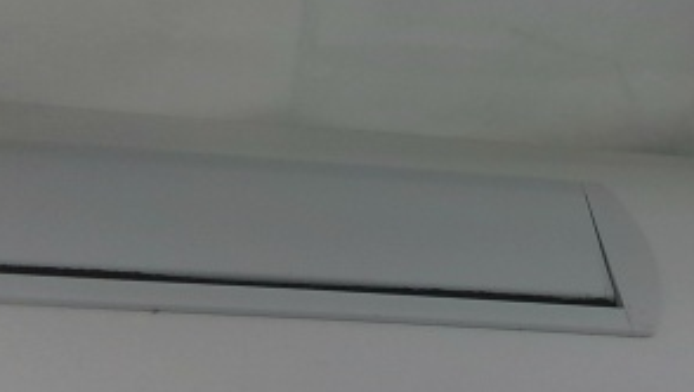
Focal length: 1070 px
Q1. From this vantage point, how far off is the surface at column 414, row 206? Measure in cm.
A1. It's 48.5 centimetres away.

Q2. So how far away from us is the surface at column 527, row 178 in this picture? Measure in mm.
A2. Estimated at 518 millimetres.

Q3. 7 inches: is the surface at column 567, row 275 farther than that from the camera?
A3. Yes

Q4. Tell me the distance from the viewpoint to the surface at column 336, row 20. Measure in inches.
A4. About 20.6 inches.

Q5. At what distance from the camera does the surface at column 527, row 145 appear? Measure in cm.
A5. Roughly 55.5 centimetres.

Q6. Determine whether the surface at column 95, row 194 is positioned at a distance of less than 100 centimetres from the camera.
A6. Yes

